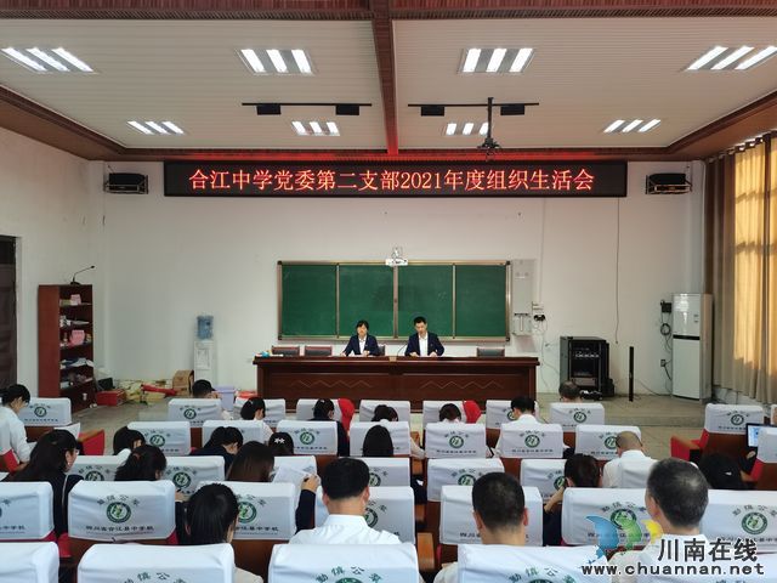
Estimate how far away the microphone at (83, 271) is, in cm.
850.0
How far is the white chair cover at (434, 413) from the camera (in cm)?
490.8
